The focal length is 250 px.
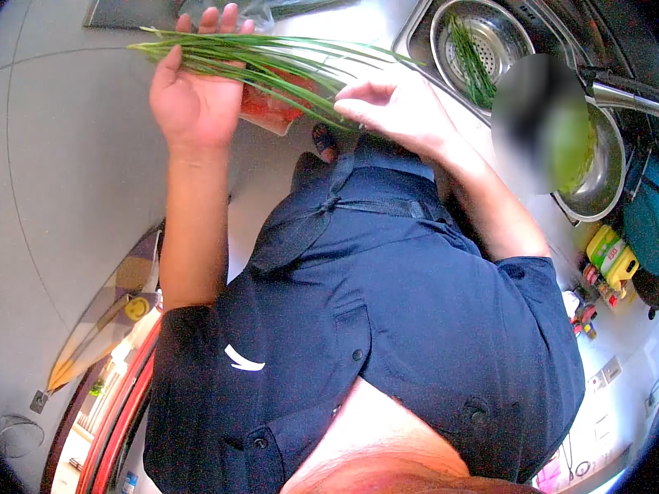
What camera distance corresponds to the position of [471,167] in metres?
0.229

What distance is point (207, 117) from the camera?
20.2 centimetres

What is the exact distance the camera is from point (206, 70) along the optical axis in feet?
0.632

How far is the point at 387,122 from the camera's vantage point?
8.83 inches

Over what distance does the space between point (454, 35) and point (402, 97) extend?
1.765 feet

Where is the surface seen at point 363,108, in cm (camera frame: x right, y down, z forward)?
(3.6, -14.0, 22.7)

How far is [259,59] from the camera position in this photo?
0.202m

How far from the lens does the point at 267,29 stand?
0.252m

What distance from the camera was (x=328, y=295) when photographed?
22.2 cm

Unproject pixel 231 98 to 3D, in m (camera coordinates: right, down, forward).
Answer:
(-0.097, -0.149, 0.209)

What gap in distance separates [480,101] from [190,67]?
69.6cm

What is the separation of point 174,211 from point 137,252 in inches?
18.46

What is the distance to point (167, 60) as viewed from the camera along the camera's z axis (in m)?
0.158

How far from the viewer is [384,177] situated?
303 millimetres

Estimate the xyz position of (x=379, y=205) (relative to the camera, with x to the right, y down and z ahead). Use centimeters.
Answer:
(5.5, -4.5, 26.9)
